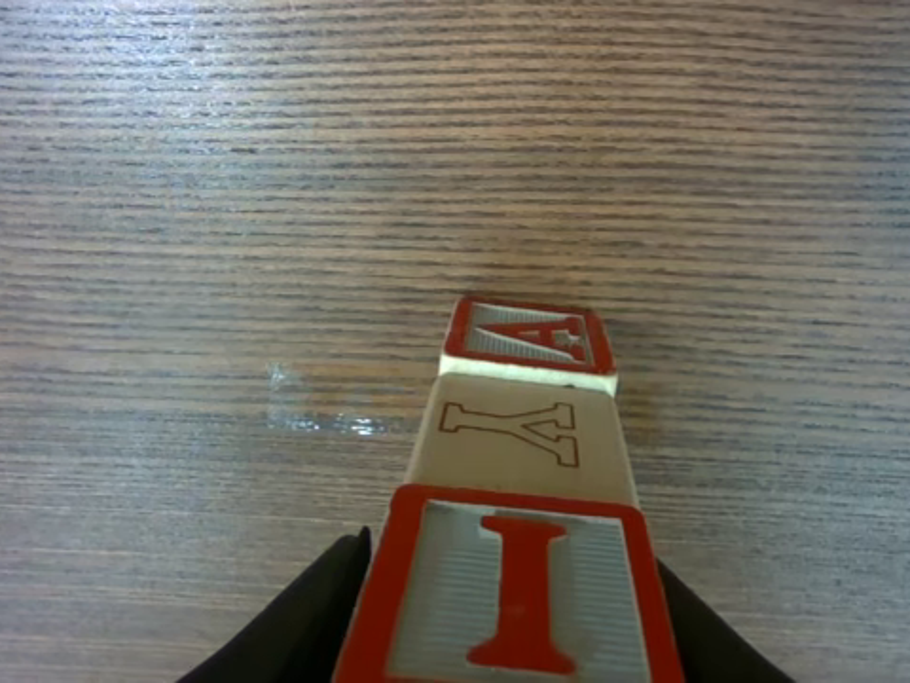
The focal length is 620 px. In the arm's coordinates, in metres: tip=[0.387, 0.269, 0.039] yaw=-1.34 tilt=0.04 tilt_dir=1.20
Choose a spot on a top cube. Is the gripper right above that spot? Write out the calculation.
Top cube: pixel (526, 579)
Going straight down, the gripper lands at: (497, 407)
Gap right in the image ~ 0.005 m
Gap up in the image ~ 0.020 m (measured parallel to the ground, though from here the point appears below the landing spot)
Image right, in the arm's axes = (cos(yaw), sin(yaw)) = (cos(-1.34), sin(-1.34)) = (0.229, -0.973)
Image up, in the arm's axes = (-sin(yaw), cos(yaw)) = (0.973, 0.229)
Move = gap right * image right + gap up * image up = 0.005 * (0.229, -0.973) + 0.020 * (0.973, 0.229) = (0.021, 0.000) m
Target = tip + move = (0.387, 0.269) + (0.021, 0.000) = (0.408, 0.269) m
Distance to move = sqrt(0.021**2 + 0.000**2) = 0.021 m
Lined up (within 0.02 m)? 0.021 >= 0.02, so no
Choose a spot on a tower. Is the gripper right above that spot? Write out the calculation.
Tower: pixel (507, 437)
Going straight down, the gripper lands at: (497, 407)
Gap right in the image ~ 0.002 m
Gap up in the image ~ 0.023 m (measured parallel to the ground, though from here the point appears below the landing spot)
Image right, in the arm's axes = (cos(yaw), sin(yaw)) = (cos(-1.34), sin(-1.34)) = (0.229, -0.973)
Image up, in the arm's axes = (-sin(yaw), cos(yaw)) = (0.973, 0.229)
Move = gap right * image right + gap up * image up = 0.002 * (0.229, -0.973) + 0.023 * (0.973, 0.229) = (0.023, 0.003) m
Target = tip + move = (0.387, 0.269) + (0.023, 0.003) = (0.410, 0.272) m
Distance to move = sqrt(0.023**2 + 0.003**2) = 0.023 m
Lined up (within 0.02 m)? 0.023 >= 0.02, so no
